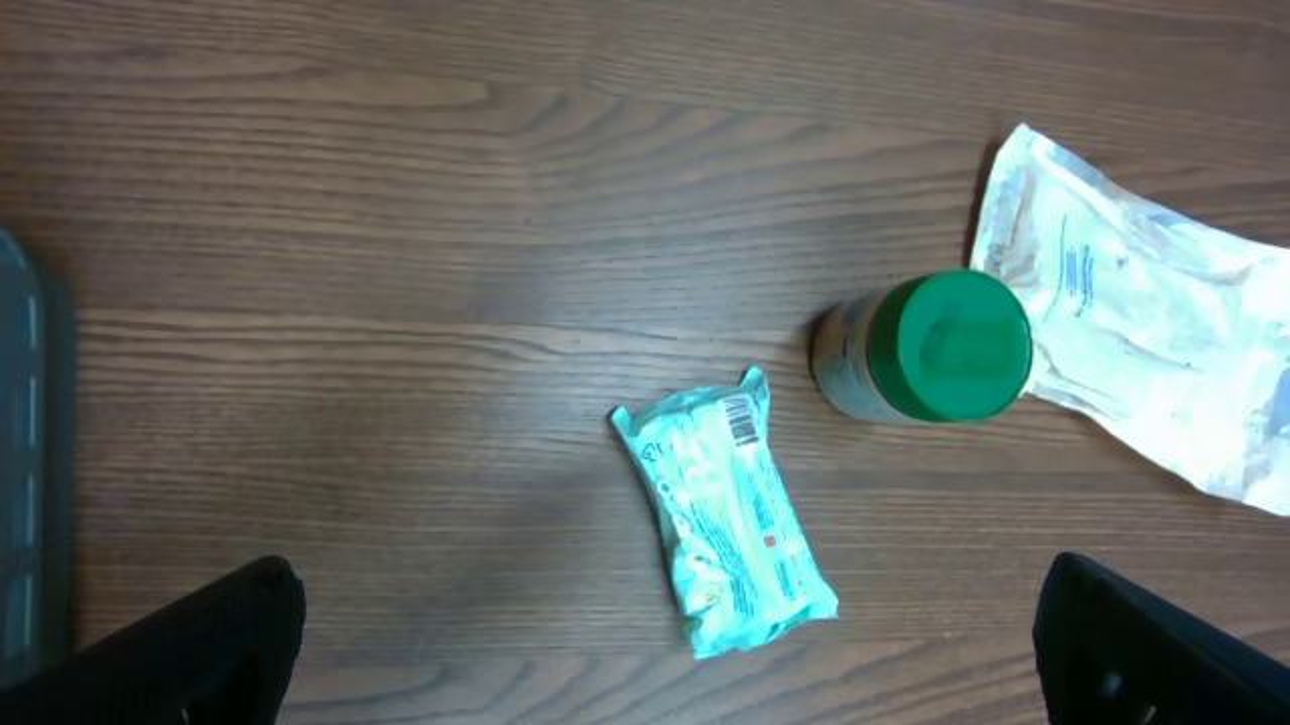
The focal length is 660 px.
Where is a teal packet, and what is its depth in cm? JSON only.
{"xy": [750, 587], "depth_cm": 30.9}
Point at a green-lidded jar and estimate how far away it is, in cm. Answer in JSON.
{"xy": [924, 349], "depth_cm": 27.3}
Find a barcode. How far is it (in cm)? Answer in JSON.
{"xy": [736, 403], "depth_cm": 32.1}
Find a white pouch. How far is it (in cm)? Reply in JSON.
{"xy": [1153, 293], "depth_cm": 36.9}
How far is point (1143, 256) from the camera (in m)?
0.370
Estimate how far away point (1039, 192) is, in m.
0.363
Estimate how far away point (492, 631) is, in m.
0.312
